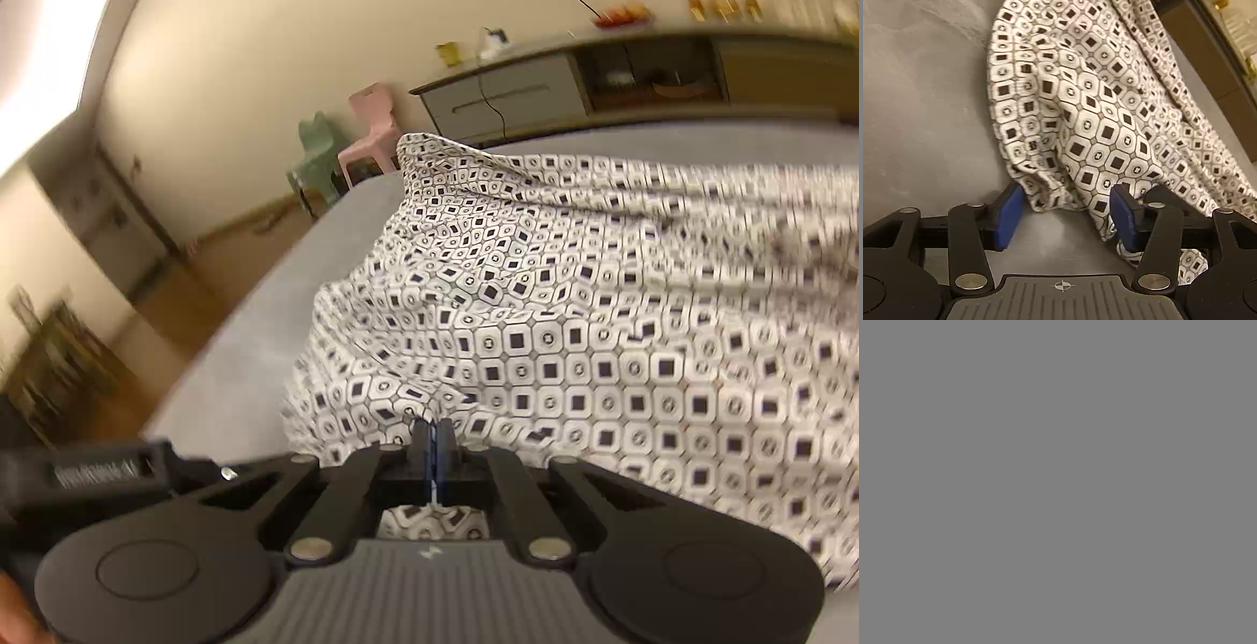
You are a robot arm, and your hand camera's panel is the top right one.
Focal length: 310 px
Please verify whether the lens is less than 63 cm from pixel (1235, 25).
No

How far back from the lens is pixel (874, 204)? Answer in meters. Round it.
0.14 m

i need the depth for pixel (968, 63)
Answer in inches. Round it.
8 in

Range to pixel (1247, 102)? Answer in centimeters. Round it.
157 cm

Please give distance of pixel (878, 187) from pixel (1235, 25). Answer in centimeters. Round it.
190 cm

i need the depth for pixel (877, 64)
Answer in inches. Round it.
6 in

